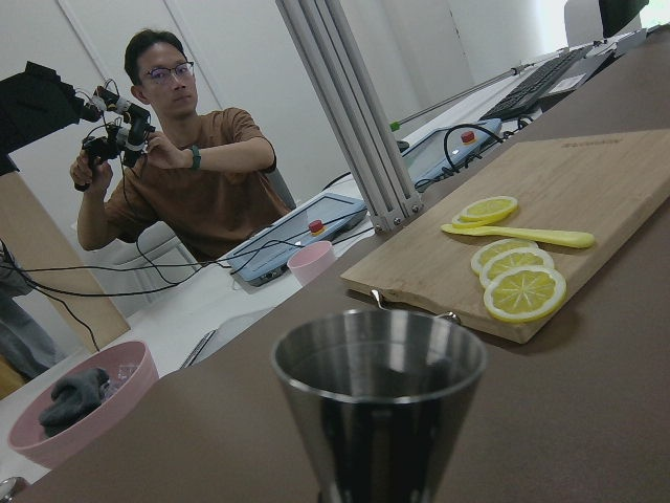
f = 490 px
The distance from the camera to the spot at pixel (x=642, y=262) is 37 centimetres.
Seen from the camera, of the spot at pixel (x=68, y=311) and the spot at pixel (x=150, y=100) the further one is the spot at pixel (x=150, y=100).
Given the spot at pixel (x=63, y=369) and the spot at pixel (x=490, y=306), the farther one from the lens is the spot at pixel (x=63, y=369).
